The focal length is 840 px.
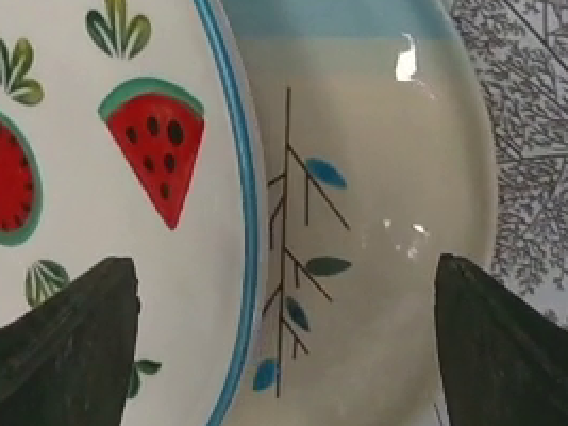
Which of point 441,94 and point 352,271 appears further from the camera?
point 352,271

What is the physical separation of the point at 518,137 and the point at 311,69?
5.7 cm

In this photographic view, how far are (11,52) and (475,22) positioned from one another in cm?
12.5

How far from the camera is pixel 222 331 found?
204 millimetres

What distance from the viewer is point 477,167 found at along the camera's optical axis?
8.46 inches

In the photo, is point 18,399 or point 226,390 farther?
point 226,390

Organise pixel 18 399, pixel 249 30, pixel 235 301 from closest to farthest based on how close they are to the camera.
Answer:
pixel 18 399 → pixel 235 301 → pixel 249 30

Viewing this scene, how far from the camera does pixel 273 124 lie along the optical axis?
0.757ft

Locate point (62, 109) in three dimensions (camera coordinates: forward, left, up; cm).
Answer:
(22.3, 5.9, 2.8)

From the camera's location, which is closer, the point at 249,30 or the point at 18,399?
the point at 18,399

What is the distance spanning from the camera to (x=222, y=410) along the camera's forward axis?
0.204m

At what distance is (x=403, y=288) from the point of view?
0.752 ft

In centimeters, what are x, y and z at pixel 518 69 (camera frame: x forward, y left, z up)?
(21.0, -6.0, 3.7)

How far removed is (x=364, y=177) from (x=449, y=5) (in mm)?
50

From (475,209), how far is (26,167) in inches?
4.92

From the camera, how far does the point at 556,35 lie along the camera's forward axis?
0.205 metres

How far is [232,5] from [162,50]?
3.9 centimetres

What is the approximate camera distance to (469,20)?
0.212m

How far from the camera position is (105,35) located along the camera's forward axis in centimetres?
20.6

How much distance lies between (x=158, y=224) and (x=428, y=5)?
88 mm

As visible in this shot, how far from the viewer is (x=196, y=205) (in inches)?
7.95

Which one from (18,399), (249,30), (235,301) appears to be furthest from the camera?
(249,30)

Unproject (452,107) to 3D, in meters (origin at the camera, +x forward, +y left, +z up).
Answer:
(0.212, -0.043, 0.027)
